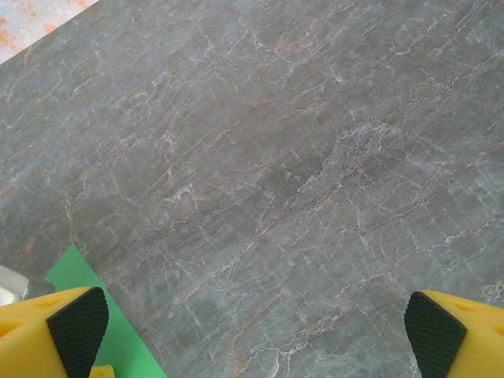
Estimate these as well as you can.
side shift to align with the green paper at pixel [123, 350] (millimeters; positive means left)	121
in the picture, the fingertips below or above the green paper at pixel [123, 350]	above
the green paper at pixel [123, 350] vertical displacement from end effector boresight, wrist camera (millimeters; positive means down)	185
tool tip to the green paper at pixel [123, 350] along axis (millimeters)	116
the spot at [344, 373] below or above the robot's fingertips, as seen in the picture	below
